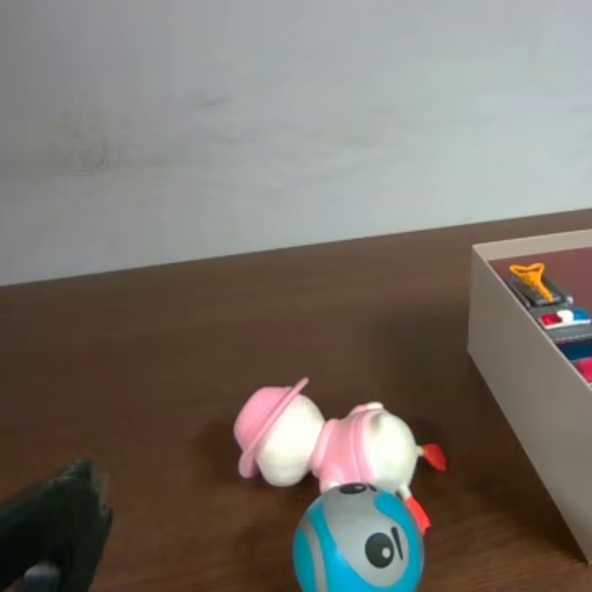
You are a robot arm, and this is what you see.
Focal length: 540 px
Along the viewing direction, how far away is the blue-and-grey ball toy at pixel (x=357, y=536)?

Roughly 0.22 m

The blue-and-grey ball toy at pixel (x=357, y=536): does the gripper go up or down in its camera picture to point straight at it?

Down

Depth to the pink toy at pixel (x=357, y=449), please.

Roughly 0.28 m

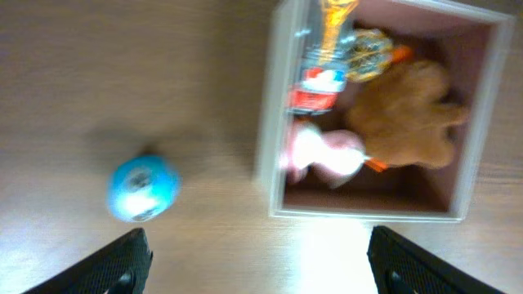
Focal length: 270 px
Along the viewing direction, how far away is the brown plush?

Roughly 0.25 m

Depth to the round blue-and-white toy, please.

Roughly 0.23 m

